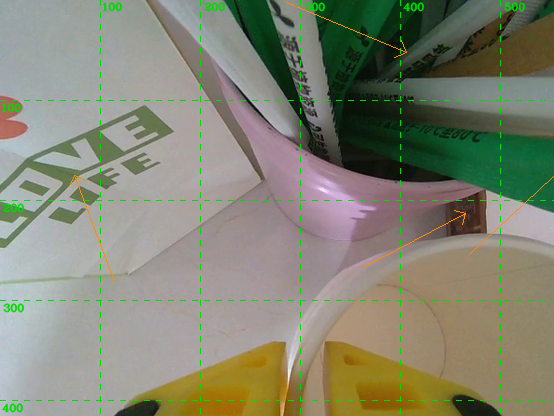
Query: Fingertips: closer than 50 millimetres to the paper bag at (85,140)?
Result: nope
